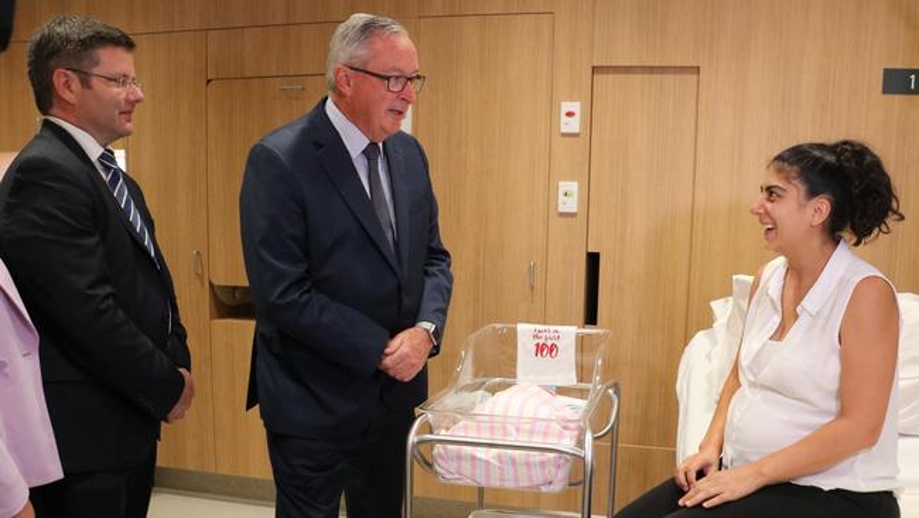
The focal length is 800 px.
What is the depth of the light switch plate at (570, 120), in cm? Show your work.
Endpoints: (570, 101), (570, 134)
Physical size ~ 13.8 cm
Size in the image = 134 - 101 = 33 px
Depth = focal length * physical size / size in the image = 800 * 13.8 / 33 = 334.5 cm
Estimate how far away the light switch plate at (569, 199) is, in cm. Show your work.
Endpoints: (568, 180), (567, 214)
Physical size ~ 14.0 cm
Size in the image = sqrt((568 - 567)**2 + (214 - 180)**2) = 34 px
Depth = focal length * physical size / size in the image = 800 * 14.0 / 34 = 329.4 cm
